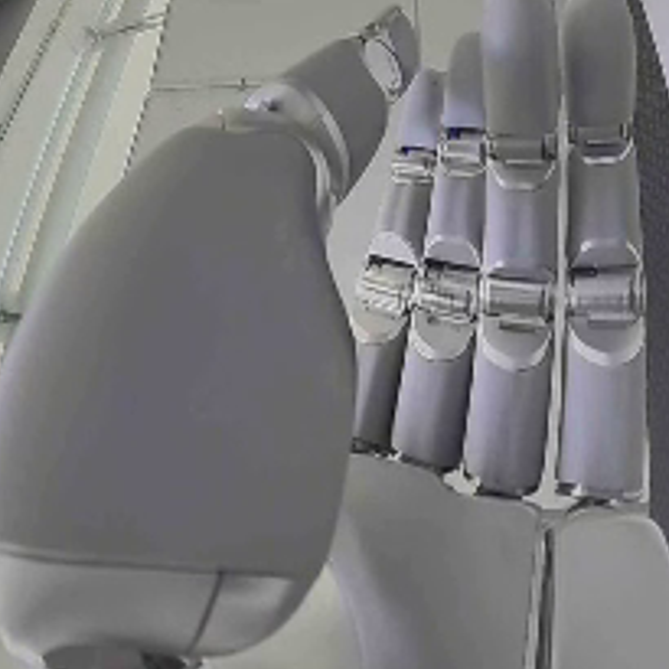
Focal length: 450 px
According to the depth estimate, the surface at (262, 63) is 1.16 m from the camera.
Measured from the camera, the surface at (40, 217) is 1.52 m away.
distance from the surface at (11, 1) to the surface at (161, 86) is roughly 0.96 m
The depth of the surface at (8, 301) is 1.34 m.
